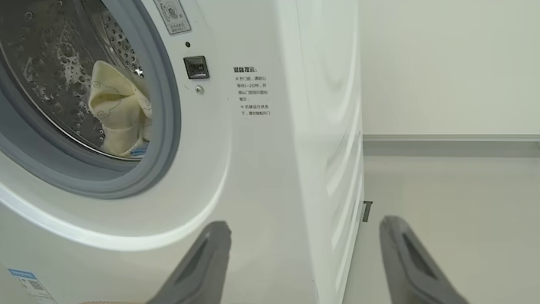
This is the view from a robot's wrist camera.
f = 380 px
Q1. For this image, determine the depth of the spot at pixel column 427, row 123. (Unit: metres) Return JSON.
A1. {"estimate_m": 0.983}

Q2. How much distance separates the camera from the spot at pixel column 357, row 180, in metres? Return JSON.
A2. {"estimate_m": 0.751}

Q3. Taking depth into account, what's the distance between the spot at pixel column 423, row 160 and the spot at pixel column 32, row 105, in metres? Return JSON.
A3. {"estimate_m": 0.897}

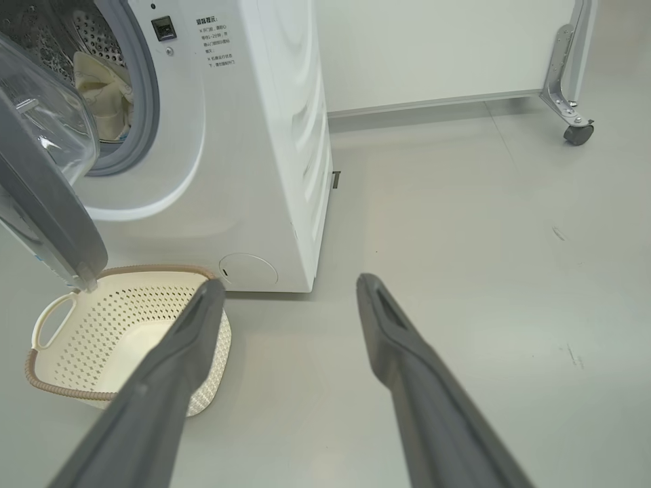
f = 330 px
Q4. For this image, determine the depth of the spot at pixel column 289, row 297. (Unit: metres) Return JSON.
A4. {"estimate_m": 0.654}

Q5. How much distance separates the camera from the basket located at column 129, row 318, in metres? Return JSON.
A5. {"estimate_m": 0.625}

Q6. Taking depth into account, what's the distance between the clothes located at column 106, row 89 and the spot at pixel column 529, row 200, in metres? Return JSON.
A6. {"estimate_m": 0.855}

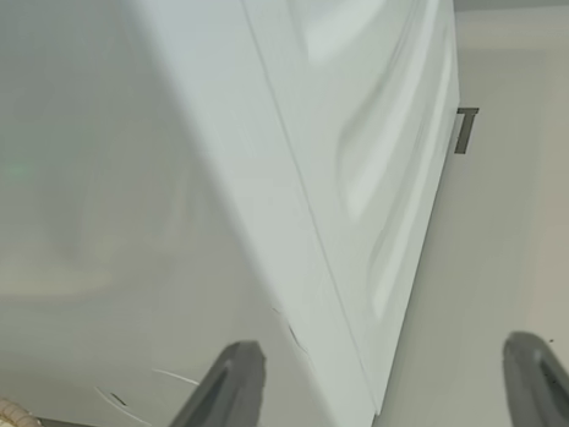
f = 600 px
Q7. For this image, determine the depth of the washing machine located at column 116, row 144. (Unit: metres) Return JSON.
A7. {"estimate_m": 0.218}

Q8. How much distance separates the camera from the spot at pixel column 9, row 133, in metres? Return JSON.
A8. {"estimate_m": 0.233}

Q9. Taking depth into account, what's the distance between the spot at pixel column 377, row 317 and the washing machine located at column 116, row 144, in metres? Return JSON.
A9. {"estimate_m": 0.226}

